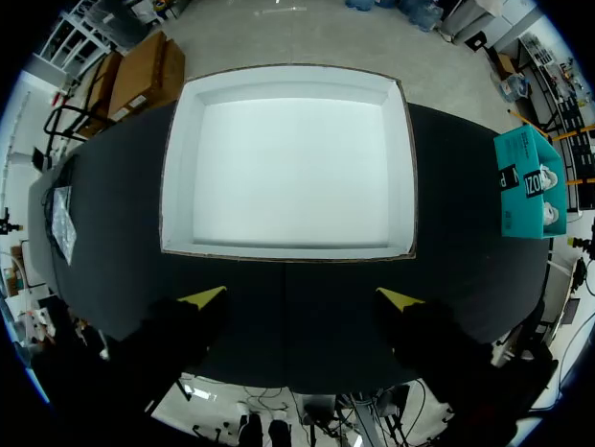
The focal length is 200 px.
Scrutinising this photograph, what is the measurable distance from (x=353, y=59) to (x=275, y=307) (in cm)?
157.1

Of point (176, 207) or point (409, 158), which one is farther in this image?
point (176, 207)

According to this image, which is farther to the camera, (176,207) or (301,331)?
(301,331)

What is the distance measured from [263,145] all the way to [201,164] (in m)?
0.13

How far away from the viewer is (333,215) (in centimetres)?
34.8

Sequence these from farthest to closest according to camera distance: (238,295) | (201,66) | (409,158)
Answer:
(201,66) → (238,295) → (409,158)

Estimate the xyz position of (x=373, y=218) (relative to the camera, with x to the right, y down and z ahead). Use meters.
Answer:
(0.136, -0.009, 0.347)

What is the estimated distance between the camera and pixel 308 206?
0.35 metres

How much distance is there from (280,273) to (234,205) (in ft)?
0.48

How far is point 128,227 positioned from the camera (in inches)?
14.22

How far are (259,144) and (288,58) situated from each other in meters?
1.25

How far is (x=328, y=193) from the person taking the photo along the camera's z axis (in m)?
0.35

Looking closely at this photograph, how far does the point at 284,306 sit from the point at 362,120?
0.39 metres

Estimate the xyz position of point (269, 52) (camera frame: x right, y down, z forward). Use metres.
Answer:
(-0.208, -1.256, 1.080)

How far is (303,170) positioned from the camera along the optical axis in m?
0.35

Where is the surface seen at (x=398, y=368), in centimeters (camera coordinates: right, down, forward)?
(25.0, 36.5, 36.1)

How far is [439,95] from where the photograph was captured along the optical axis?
104.6 cm

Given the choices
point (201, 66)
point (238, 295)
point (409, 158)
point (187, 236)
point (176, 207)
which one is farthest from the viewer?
point (201, 66)

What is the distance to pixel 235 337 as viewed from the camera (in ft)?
1.20

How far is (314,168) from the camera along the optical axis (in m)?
0.35

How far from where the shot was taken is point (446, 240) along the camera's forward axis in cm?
34.8

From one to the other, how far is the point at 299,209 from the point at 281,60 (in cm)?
134.2

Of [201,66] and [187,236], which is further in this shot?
[201,66]
